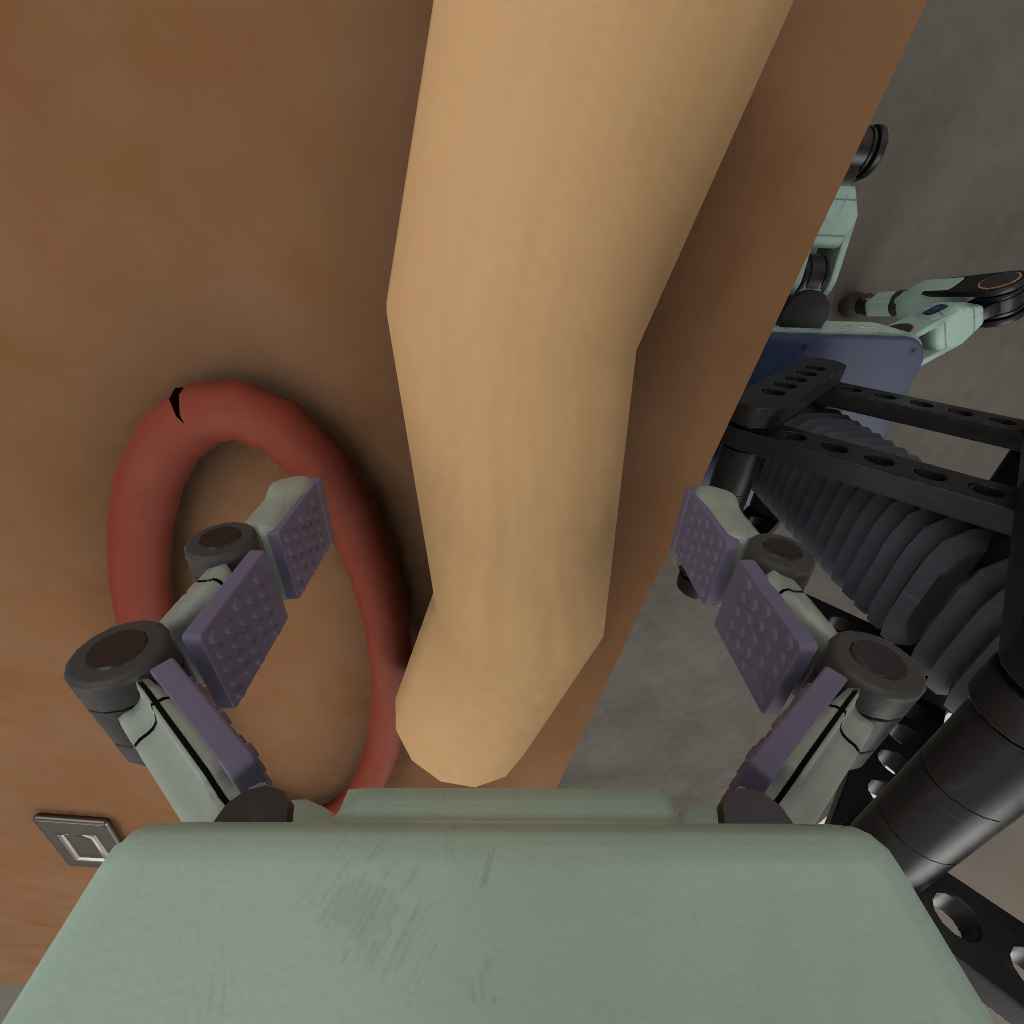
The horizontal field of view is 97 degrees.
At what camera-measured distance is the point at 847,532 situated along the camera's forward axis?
0.501 m

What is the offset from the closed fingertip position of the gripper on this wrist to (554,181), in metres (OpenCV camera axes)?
(0.010, -0.058, -0.060)

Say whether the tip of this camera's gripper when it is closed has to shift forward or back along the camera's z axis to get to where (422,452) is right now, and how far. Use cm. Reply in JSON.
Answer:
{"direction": "back", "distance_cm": 1.9}

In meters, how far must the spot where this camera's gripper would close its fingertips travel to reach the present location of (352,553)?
0.078

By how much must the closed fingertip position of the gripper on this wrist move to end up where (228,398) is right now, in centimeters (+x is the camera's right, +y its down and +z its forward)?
(-9.2, -3.8, 1.2)

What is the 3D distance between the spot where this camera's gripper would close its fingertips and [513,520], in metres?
0.022

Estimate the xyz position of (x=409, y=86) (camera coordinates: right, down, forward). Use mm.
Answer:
(-28, -116, 124)

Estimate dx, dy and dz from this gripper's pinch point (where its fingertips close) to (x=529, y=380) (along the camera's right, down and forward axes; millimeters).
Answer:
(6, -28, -41)

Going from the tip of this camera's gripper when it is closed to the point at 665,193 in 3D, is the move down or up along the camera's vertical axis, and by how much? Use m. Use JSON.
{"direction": "up", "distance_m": 0.060}

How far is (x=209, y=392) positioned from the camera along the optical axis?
0.152 m

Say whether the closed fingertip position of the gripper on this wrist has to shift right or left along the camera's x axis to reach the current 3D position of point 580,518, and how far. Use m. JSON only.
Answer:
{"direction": "right", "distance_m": 0.021}

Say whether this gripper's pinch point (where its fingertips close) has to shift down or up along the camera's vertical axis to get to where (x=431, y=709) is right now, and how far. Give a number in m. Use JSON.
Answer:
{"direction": "down", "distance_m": 0.077}

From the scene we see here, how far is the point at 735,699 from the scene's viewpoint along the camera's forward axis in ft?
5.181

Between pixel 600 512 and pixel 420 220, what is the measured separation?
8.2cm

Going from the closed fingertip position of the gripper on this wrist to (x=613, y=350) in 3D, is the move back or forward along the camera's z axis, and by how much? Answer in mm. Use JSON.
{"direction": "back", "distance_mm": 37}

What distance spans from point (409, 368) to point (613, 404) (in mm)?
50

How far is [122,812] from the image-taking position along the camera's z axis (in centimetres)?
34.3

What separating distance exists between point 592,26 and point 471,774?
0.222 m

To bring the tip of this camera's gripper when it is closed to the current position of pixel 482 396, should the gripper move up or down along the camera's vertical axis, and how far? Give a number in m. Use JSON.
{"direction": "up", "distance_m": 0.025}

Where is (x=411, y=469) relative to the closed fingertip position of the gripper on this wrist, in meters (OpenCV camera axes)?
(-0.039, -0.017, 0.048)
